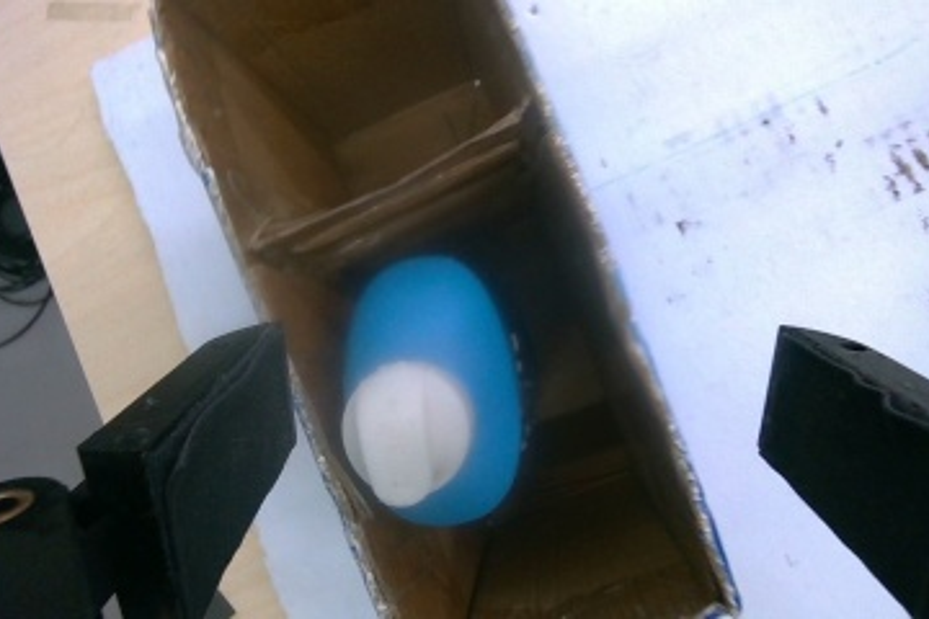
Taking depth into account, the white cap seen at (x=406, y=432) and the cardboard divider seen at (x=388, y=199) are 3.4 in apart.
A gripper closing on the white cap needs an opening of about 1.2 in.
